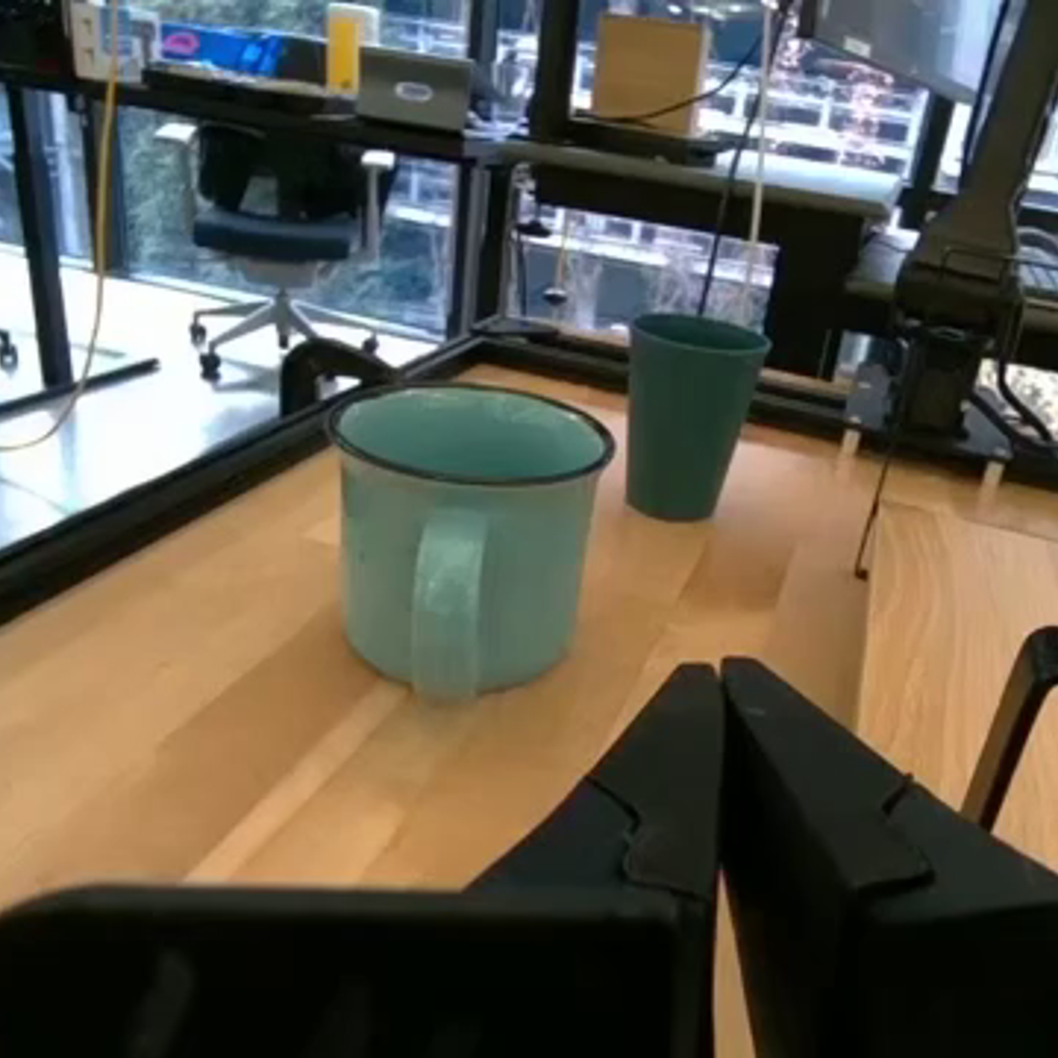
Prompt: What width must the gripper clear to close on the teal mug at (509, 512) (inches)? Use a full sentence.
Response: The teal mug at (509, 512) has a width of 3.6 in.

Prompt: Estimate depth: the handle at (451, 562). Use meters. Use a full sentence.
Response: The distance between the lens and the handle at (451, 562) is 0.326 m.

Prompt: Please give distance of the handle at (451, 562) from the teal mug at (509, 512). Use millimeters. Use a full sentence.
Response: Going straight from the handle at (451, 562) to the teal mug at (509, 512) covers 29 mm.

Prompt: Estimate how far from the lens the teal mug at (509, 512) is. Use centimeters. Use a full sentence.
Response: The depth of the teal mug at (509, 512) is 34.0 cm.

